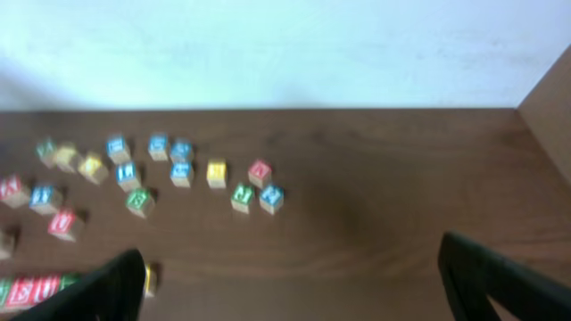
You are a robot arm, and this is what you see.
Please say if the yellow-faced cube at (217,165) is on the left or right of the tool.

left

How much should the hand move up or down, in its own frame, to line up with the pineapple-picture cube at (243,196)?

181mm down

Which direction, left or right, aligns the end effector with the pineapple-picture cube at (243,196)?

left

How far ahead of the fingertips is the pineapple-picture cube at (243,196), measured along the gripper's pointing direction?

332mm

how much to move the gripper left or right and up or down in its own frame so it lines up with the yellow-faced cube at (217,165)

117mm left, 149mm down

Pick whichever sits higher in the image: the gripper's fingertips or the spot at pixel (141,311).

the gripper's fingertips

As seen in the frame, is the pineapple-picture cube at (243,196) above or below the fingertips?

above

